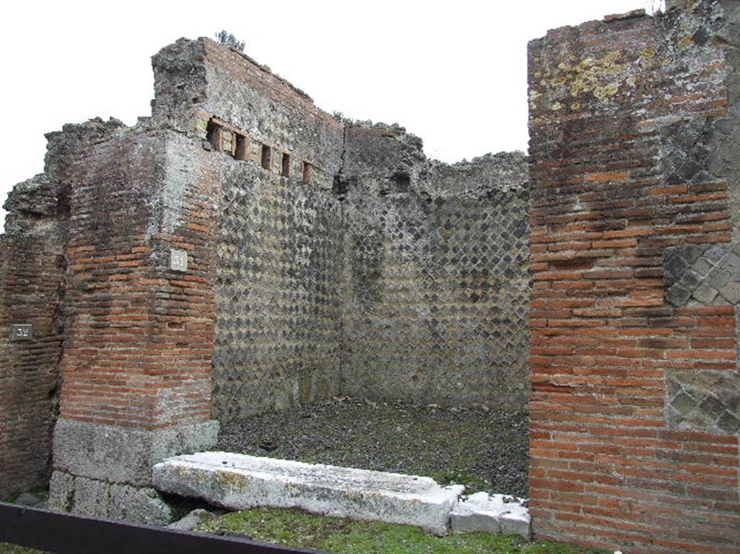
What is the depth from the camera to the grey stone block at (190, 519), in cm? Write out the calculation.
Edge pixels: (167, 526), (213, 513)
Physical size parallel to the image plane: about 38.7 cm
Size in pixels = sqrt((213 - 167)^2 + (526 - 513)^2) = 48 px
Focal length: about 600 px
Depth = focal length * physical size / size in pixels = 600 * 38.7 / 48 = 483.8 cm
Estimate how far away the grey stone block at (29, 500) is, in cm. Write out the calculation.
Edge pixels: (17, 497), (44, 501)
Physical size parallel to the image plane: about 32.3 cm
Size in pixels = sqrt((44 - 17)^2 + (501 - 497)^2) = 27 px
Depth = focal length * physical size / size in pixels = 600 * 32.3 / 27 = 717.8 cm
